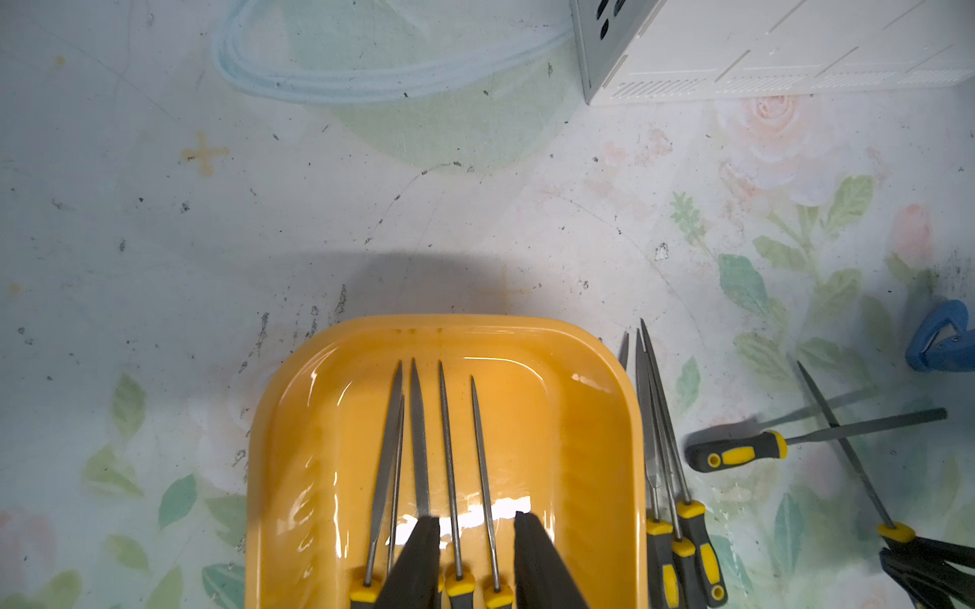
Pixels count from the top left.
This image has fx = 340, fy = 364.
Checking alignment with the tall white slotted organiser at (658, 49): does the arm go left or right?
right
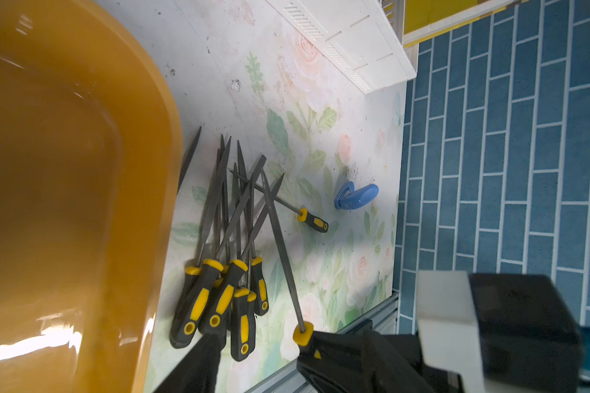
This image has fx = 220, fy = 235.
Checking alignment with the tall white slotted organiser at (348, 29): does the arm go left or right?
right
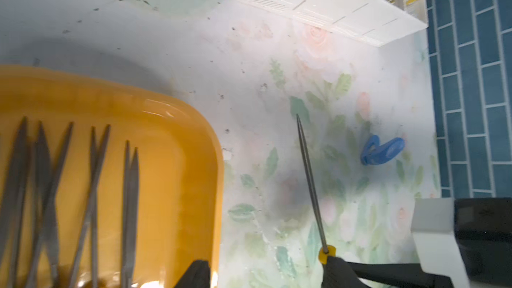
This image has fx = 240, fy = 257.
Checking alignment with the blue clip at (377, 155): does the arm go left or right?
right
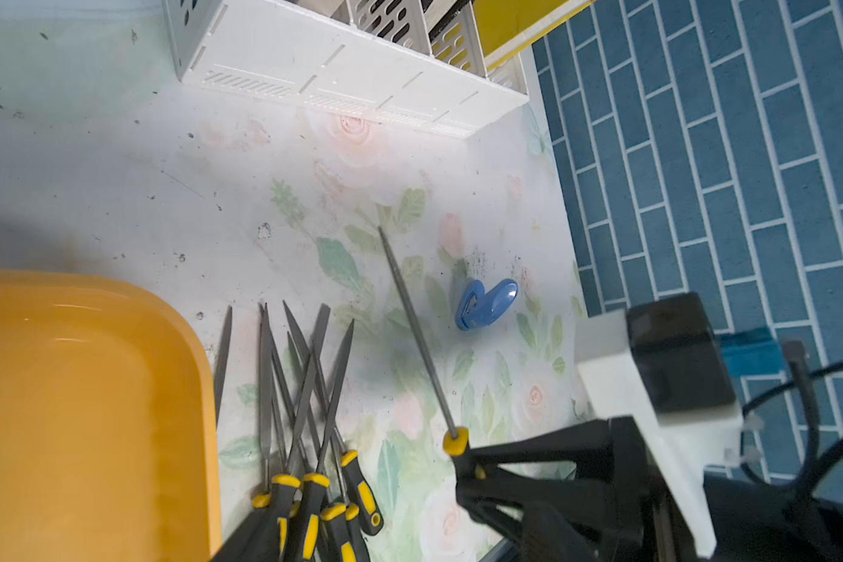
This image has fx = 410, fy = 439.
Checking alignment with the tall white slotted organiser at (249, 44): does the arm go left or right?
left
